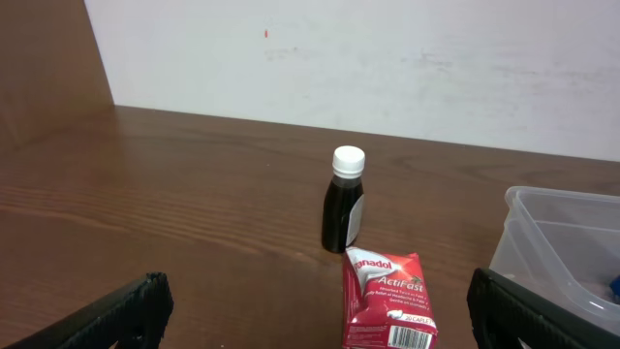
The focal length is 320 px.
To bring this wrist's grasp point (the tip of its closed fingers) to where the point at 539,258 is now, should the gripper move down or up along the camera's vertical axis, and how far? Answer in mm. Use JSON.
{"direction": "down", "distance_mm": 27}

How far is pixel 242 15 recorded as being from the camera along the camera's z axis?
0.552 metres

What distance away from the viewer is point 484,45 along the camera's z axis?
1.650ft

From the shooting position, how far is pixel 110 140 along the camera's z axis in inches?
21.66

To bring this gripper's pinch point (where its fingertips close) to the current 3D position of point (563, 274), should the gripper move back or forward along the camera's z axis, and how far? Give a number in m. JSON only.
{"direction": "forward", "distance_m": 0.112}

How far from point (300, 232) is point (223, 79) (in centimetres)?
39.4

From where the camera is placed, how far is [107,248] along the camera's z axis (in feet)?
1.090

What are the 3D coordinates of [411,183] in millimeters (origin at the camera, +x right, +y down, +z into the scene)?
(146, 13, 467)

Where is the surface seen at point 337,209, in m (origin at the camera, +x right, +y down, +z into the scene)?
(0.025, 0.034, 0.314)

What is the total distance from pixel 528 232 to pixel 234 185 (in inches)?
13.53

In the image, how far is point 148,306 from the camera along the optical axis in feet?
0.274

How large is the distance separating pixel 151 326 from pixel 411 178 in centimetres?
43.9

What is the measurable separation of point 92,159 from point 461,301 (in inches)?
21.47

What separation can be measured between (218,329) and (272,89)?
45.7cm

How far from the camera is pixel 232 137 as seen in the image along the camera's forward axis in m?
0.577

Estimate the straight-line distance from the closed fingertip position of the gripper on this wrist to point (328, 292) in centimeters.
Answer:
21.6

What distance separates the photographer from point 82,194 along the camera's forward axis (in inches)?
16.19

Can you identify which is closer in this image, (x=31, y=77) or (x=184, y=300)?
(x=184, y=300)

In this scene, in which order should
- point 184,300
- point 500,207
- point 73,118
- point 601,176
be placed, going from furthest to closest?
point 73,118, point 601,176, point 500,207, point 184,300

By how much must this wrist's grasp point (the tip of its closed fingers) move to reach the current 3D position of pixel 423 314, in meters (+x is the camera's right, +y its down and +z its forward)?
(0.086, 0.073, 0.144)

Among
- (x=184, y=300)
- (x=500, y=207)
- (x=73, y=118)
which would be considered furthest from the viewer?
(x=73, y=118)

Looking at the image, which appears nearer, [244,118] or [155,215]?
[155,215]

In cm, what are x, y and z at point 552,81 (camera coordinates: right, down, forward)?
(39.5, -15.3, 51.1)

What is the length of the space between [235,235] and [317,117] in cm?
33.4

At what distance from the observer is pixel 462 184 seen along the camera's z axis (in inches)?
18.50

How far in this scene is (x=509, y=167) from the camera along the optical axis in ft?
1.717

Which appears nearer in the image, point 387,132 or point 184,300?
point 184,300
